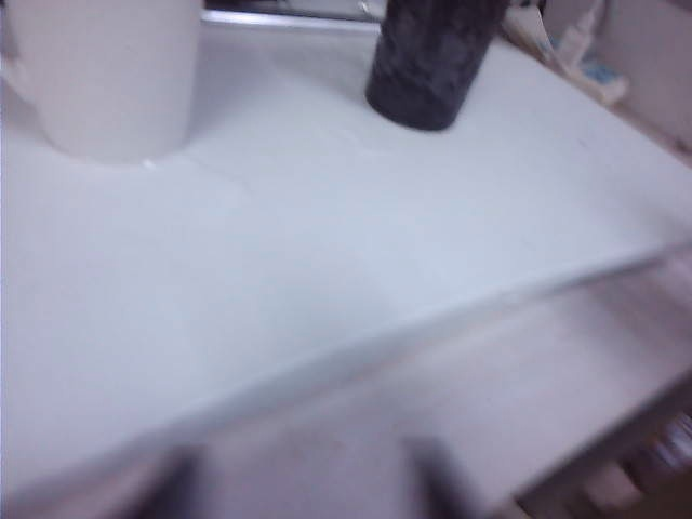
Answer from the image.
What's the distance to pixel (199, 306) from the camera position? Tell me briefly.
Measured from the camera, pixel (199, 306) is 19.5 cm away.
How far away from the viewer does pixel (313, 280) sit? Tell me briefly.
From the lens, pixel (313, 280) is about 22.3 cm away.
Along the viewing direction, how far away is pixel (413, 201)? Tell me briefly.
In this image, the depth of pixel (413, 201) is roughly 28.9 cm.
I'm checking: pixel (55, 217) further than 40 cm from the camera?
No
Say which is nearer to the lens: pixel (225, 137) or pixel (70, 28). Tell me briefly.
Of pixel (225, 137) and pixel (70, 28), nearest the camera position is pixel (70, 28).
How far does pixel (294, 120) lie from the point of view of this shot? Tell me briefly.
Pixel (294, 120) appears at a camera distance of 31.9 cm.
